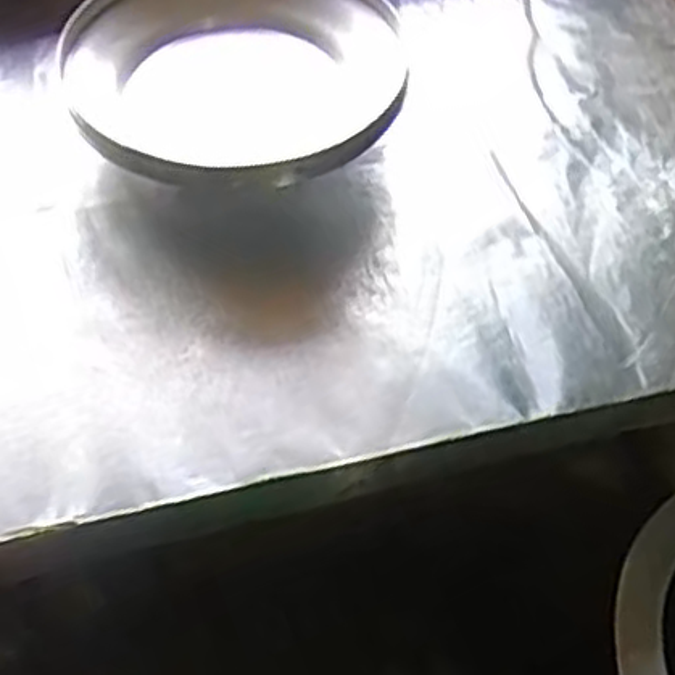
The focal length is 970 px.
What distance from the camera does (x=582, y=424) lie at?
0.85 metres

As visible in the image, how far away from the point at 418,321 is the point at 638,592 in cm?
30.7

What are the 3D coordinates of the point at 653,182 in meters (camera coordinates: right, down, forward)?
(0.321, -0.158, 1.006)

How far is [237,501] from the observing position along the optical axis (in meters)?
0.78

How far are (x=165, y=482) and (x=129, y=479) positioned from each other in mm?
28

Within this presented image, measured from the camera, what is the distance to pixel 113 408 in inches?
31.76

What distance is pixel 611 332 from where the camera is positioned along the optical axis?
87.9 cm

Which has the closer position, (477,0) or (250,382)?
(250,382)

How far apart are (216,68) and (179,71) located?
0.131 feet

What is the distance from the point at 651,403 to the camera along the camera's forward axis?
854 millimetres

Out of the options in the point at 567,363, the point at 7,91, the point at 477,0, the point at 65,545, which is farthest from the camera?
the point at 477,0

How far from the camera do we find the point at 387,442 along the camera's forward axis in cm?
79.3

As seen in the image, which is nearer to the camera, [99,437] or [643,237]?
[99,437]

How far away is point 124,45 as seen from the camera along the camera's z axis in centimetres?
103.2

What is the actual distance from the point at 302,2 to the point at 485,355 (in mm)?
465

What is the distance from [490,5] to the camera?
1.23 metres

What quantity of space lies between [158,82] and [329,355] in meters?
0.37

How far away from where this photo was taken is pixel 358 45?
97.2 centimetres

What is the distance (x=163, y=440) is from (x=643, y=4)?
836mm

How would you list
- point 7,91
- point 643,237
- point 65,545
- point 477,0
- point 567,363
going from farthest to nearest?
1. point 477,0
2. point 7,91
3. point 643,237
4. point 567,363
5. point 65,545

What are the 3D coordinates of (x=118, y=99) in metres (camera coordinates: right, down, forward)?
(-0.224, -0.243, 0.982)

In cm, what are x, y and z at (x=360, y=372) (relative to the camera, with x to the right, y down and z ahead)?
(1.9, 3.0, 83.3)

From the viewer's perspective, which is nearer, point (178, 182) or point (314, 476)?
point (314, 476)
